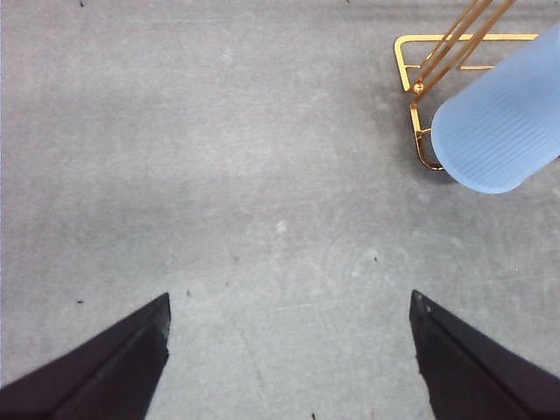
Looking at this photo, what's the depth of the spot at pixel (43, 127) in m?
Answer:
0.307 m
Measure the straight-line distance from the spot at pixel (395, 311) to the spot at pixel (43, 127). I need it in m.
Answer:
0.307 m
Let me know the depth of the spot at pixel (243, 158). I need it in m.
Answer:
0.325 m
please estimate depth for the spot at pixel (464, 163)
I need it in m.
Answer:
0.286 m
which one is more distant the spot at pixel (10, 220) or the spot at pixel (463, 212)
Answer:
The spot at pixel (463, 212)
